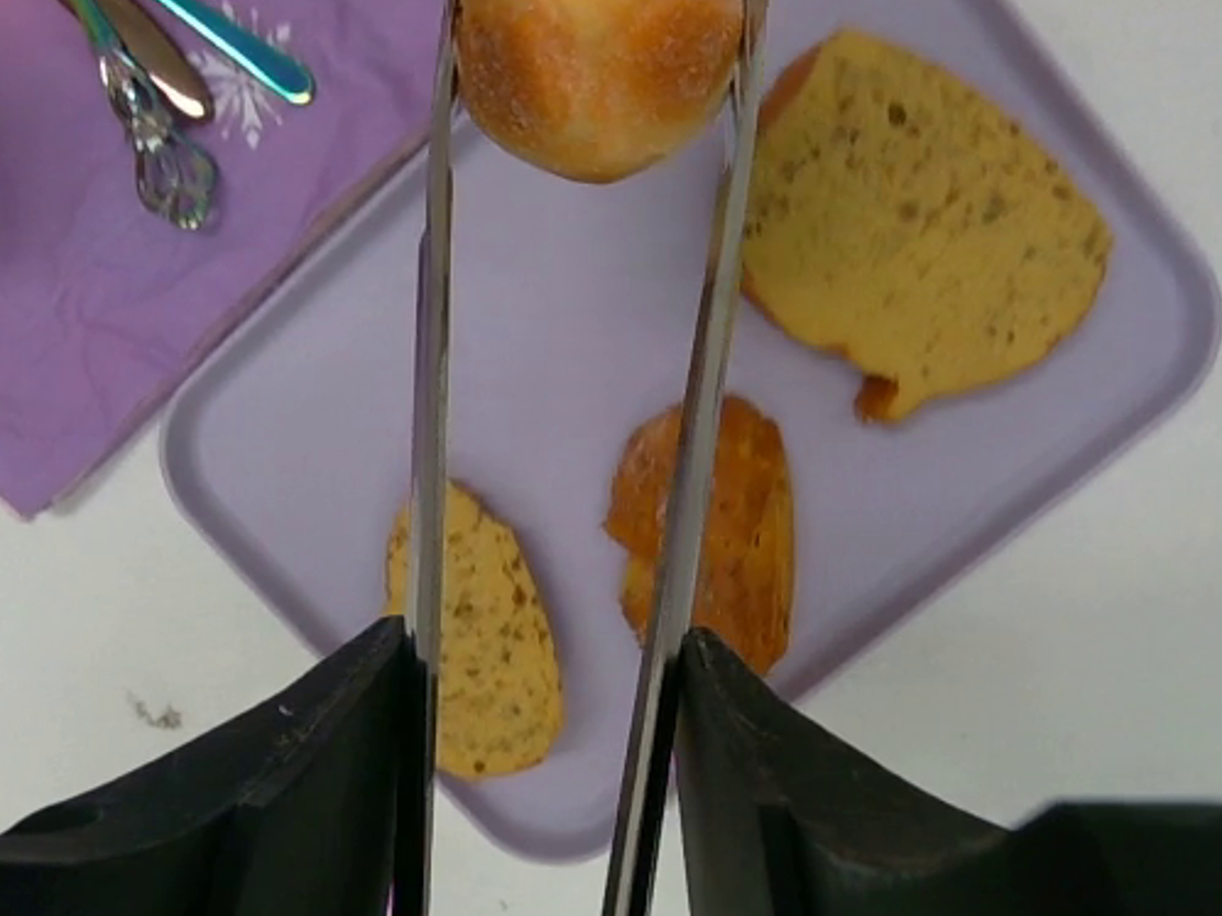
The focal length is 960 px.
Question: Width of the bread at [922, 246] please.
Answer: 4.5 inches

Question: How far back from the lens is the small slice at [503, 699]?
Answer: 12.5 inches

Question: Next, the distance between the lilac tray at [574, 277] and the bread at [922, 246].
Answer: 4.3 inches

